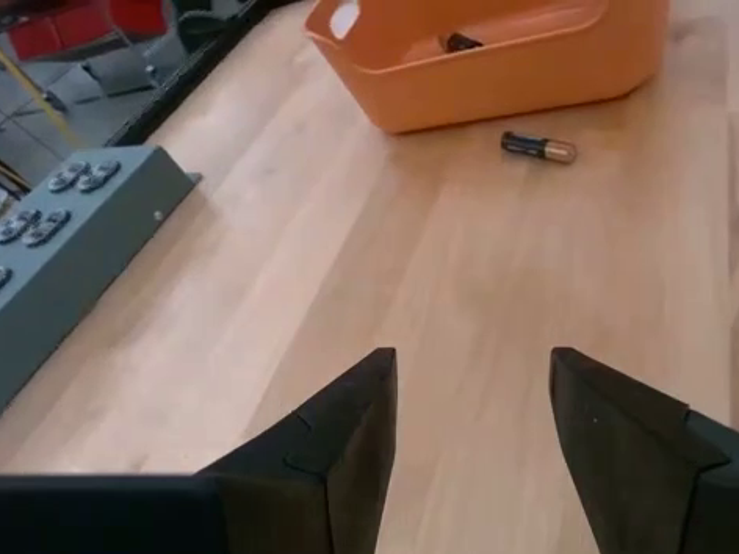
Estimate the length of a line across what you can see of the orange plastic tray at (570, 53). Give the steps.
Actual size: about 17.7 cm
Opposite edges: (332, 66), (658, 66)
Apparent size = 658 - 332 = 326 px
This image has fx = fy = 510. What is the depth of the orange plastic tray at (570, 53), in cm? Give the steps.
Depth = focal length * actual size / apparent size = 510 * 17.7 / 326 = 27.7 cm
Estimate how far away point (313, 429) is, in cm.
7.0
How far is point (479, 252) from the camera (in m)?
0.241
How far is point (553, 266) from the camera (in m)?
0.221
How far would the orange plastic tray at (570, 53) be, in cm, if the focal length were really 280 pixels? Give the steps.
Depth = focal length * actual size / apparent size = 280 * 17.7 / 326 = 15.2 cm
